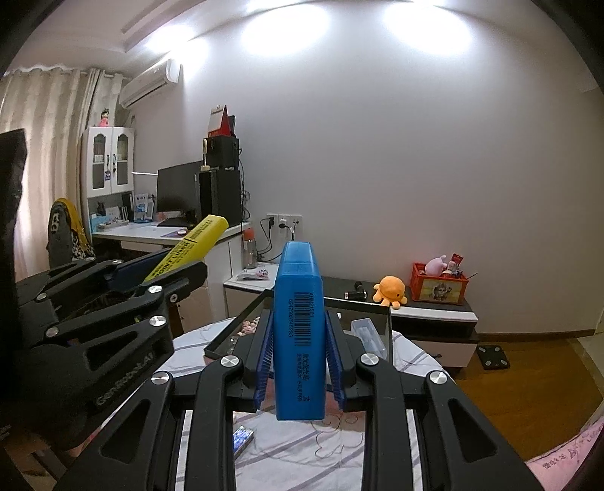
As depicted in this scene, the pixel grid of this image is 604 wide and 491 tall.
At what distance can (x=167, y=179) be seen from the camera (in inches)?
60.24

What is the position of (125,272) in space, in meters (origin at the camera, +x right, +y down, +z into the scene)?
(-0.111, 0.009, 0.121)

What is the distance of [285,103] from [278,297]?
5.063ft

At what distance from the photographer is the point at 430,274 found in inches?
45.23

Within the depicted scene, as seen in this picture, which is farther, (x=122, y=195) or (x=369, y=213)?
(x=122, y=195)

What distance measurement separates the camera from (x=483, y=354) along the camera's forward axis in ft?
3.686

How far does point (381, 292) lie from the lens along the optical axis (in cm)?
117.1

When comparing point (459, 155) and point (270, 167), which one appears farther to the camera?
point (270, 167)

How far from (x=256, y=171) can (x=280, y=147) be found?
232 millimetres

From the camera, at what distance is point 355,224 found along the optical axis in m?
1.373

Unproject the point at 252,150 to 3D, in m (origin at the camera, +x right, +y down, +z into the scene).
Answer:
(-0.300, -0.732, 1.429)

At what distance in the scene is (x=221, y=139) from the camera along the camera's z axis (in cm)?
119.2

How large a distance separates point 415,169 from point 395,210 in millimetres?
280

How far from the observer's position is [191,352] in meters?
0.372

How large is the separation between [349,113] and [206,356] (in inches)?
55.55

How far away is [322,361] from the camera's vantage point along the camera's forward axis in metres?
0.099

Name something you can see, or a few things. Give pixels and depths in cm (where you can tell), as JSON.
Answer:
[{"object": "dark glass-walled tray", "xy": [362, 307]}, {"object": "cloth", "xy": [302, 450], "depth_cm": 20.9}, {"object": "blue highlighter", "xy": [299, 332], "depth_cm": 10.3}, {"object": "yellow highlighter", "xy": [188, 249], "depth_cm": 14.5}]

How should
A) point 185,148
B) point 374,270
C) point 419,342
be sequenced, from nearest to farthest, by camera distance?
point 419,342
point 374,270
point 185,148
